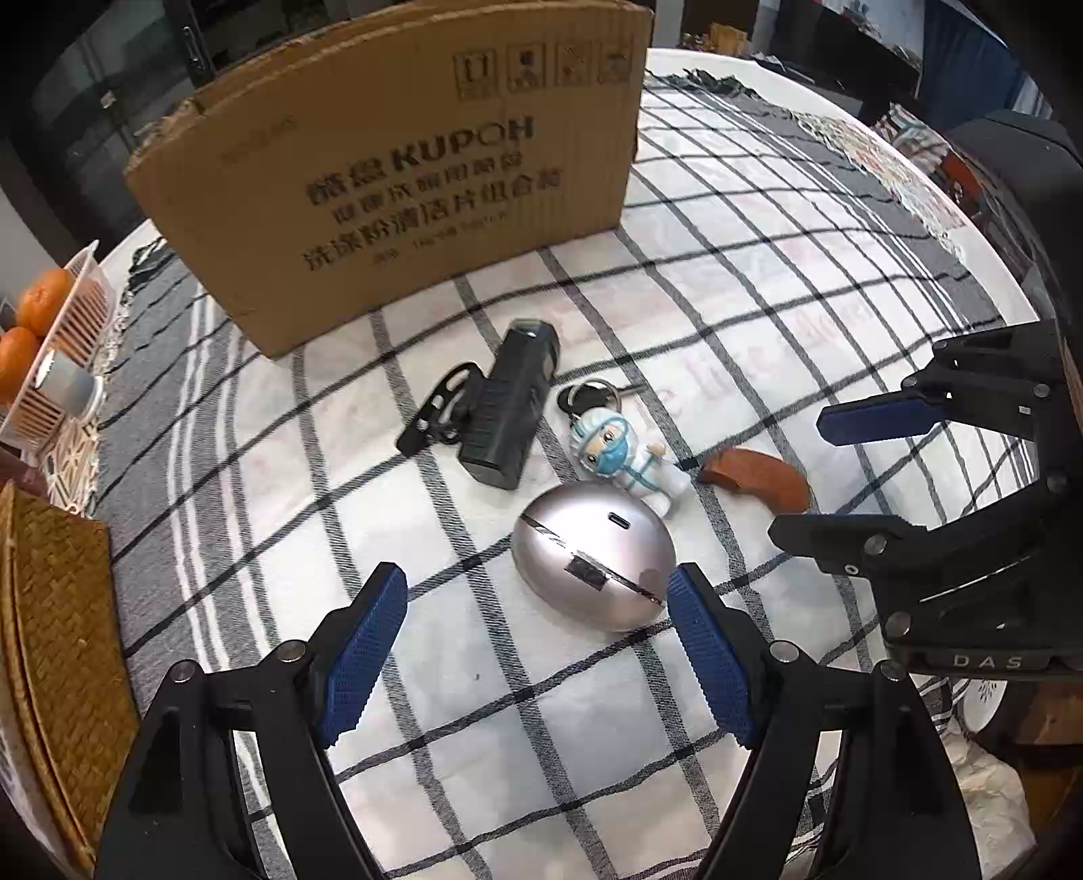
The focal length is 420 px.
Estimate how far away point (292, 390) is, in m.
0.196
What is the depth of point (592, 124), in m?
0.149
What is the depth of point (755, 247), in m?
0.229
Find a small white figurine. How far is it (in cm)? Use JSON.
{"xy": [603, 441], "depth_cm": 15.5}
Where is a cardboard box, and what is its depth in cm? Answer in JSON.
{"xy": [404, 147], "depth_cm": 12.9}
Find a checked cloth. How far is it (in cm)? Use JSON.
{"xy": [761, 286], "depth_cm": 21.5}
